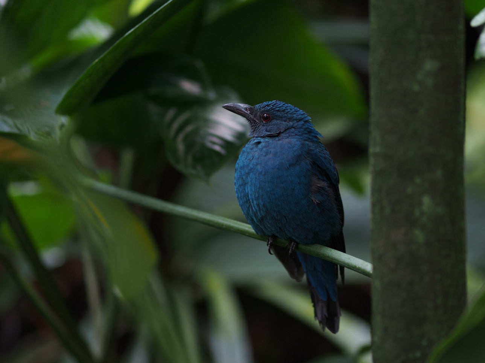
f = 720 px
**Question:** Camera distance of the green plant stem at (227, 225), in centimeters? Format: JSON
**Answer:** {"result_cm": 55.0}

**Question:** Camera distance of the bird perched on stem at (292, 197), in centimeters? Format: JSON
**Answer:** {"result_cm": 64.2}

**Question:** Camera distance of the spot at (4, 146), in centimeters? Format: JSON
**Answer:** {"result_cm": 66.3}

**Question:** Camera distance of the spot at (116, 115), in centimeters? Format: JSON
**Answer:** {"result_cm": 76.9}

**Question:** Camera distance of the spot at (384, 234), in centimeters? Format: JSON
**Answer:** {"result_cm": 52.4}

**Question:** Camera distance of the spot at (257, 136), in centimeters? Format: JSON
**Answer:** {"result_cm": 66.9}

